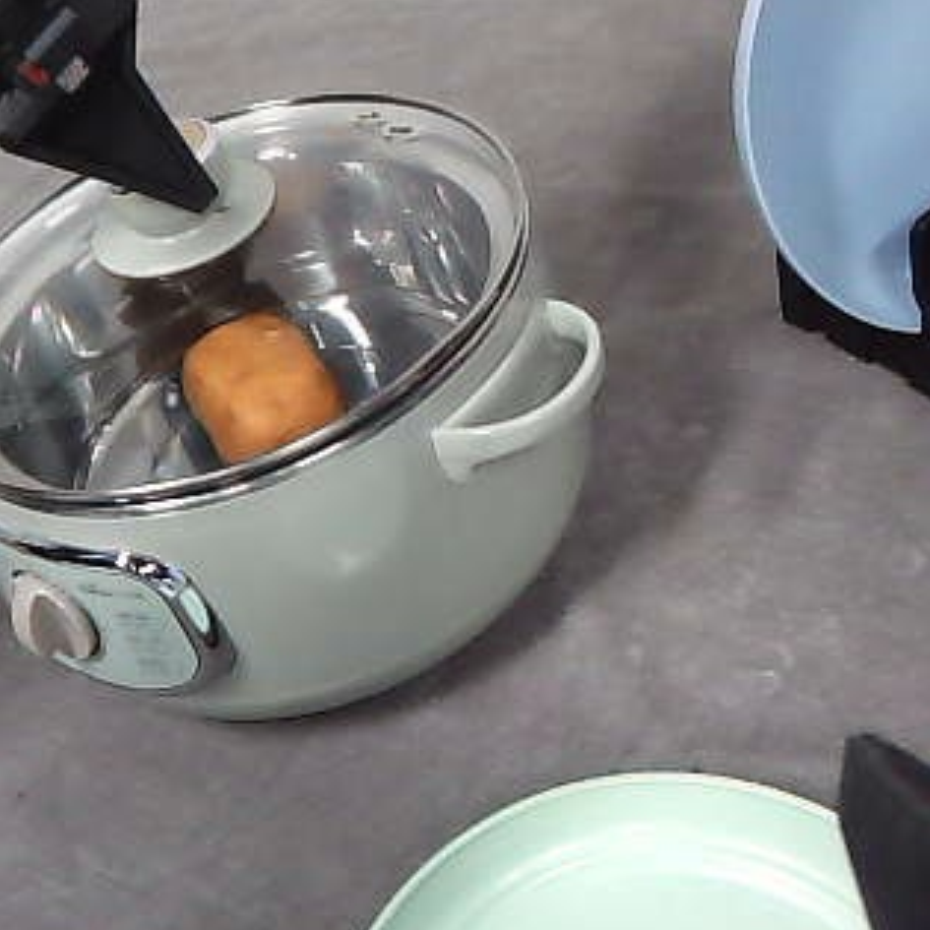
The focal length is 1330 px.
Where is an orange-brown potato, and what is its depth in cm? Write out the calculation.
Pixel: (261, 391)
Endpoints: (197, 412), (313, 354)
Size in the image = √((313 − 197)² + (412 − 354)²) = 130 px
Real size ≈ 5.4 cm
Distance from the camera = focal length × real size ÷ size in the image = 1330 × 5.4 ÷ 130 = 55.2 cm
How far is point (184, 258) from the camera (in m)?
0.47
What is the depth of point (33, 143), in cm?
43.7
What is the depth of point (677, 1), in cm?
83.2
